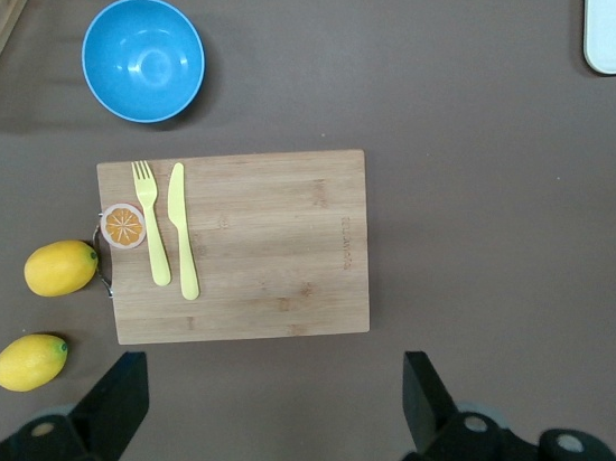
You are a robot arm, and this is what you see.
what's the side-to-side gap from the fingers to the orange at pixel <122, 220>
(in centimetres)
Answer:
left by 21.6
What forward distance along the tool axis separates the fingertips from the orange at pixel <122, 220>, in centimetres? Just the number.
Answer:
37.6
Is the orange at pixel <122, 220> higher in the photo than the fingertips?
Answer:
yes
